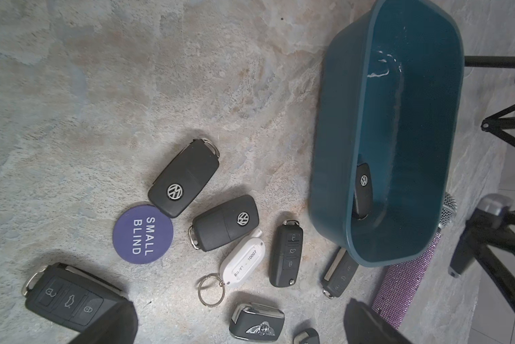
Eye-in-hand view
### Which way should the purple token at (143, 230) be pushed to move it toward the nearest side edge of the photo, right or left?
Left.

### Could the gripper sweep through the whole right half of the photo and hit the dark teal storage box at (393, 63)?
Yes.

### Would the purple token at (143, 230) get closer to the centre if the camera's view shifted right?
No.

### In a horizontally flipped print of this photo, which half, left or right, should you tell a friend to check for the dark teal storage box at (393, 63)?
Left.

